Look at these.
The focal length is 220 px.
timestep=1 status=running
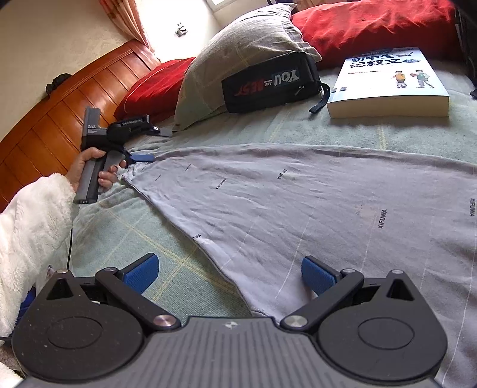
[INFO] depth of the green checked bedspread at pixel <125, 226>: 0.354 m.
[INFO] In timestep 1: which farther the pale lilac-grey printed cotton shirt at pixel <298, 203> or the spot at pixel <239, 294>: The pale lilac-grey printed cotton shirt at pixel <298, 203>.
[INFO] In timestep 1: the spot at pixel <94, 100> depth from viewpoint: 1.059 m.
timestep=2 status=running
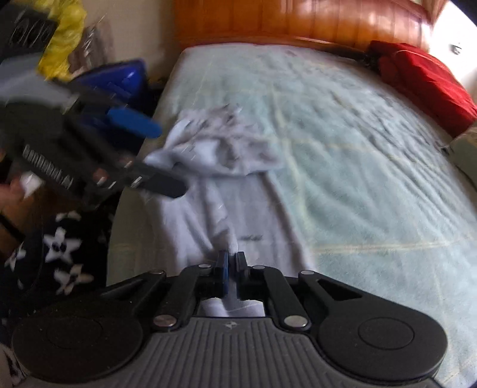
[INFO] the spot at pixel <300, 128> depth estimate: 0.306 m.
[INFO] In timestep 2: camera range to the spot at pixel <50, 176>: 0.075 m.
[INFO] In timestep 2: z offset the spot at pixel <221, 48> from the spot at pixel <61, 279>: 0.479 m.
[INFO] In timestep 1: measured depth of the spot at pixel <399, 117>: 0.204 m.
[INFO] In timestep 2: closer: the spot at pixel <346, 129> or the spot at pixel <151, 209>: The spot at pixel <151, 209>.
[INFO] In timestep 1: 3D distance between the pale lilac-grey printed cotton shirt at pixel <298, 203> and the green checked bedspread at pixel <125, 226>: 0.293 m.
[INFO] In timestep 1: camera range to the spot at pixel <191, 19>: 1.612 m.
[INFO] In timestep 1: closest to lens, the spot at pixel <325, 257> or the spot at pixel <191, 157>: The spot at pixel <325, 257>.
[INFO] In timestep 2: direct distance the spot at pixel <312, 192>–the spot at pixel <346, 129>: 0.178 m.
